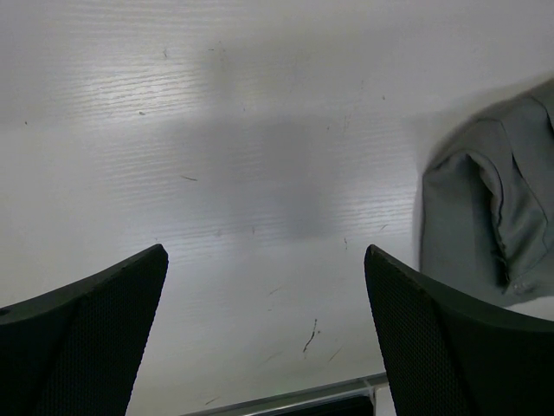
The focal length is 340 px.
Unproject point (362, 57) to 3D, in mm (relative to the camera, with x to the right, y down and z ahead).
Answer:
(64, -116, 256)

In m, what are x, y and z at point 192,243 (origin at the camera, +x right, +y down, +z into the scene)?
(-0.070, 0.027, 0.283)

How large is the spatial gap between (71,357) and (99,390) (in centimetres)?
1.9

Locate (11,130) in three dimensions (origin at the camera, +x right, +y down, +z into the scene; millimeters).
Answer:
(-183, -56, 232)

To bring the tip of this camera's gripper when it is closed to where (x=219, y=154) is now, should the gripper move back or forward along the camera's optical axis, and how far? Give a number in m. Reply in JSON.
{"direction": "forward", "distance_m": 0.113}

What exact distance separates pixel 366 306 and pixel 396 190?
0.393 ft

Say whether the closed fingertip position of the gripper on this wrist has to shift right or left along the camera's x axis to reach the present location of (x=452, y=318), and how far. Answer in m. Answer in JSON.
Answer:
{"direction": "right", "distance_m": 0.044}

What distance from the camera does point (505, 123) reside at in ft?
0.865

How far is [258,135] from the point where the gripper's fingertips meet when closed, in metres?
0.135

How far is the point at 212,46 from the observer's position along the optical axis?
0.236m

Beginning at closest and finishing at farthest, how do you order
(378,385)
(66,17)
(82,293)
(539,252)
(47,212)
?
(82,293) → (66,17) → (47,212) → (539,252) → (378,385)

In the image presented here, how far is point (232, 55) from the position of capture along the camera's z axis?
0.788 ft

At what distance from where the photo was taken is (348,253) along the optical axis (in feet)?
1.022

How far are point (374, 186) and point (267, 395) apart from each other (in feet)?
0.792

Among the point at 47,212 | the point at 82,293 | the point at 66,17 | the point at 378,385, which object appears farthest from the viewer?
the point at 378,385

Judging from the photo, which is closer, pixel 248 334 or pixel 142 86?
pixel 142 86

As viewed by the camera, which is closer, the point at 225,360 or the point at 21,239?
the point at 21,239

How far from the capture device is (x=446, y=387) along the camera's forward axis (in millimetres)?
75

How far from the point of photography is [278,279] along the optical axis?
1.012 feet

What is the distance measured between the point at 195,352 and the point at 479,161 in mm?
296

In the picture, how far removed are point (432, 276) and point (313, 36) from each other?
241mm

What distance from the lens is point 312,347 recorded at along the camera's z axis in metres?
0.343

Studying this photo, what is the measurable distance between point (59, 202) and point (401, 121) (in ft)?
0.902

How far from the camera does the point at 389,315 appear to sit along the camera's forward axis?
11.2cm

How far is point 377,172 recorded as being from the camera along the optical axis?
0.949 ft

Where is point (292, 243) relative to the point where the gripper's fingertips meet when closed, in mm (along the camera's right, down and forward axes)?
(19, 11, 149)

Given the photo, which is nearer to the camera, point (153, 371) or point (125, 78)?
point (125, 78)
